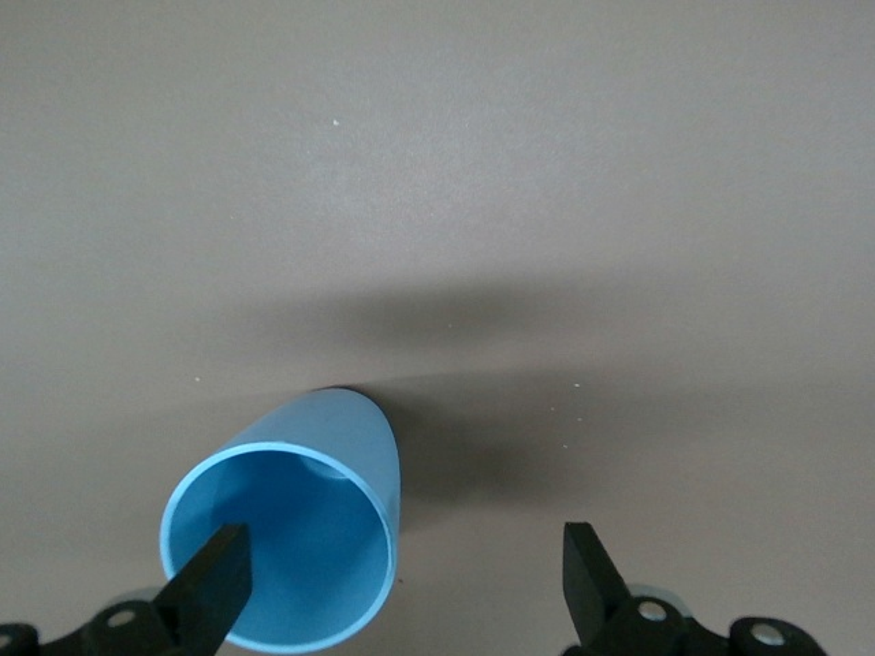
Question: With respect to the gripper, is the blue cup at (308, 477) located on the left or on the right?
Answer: left

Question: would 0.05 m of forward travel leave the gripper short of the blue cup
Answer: yes

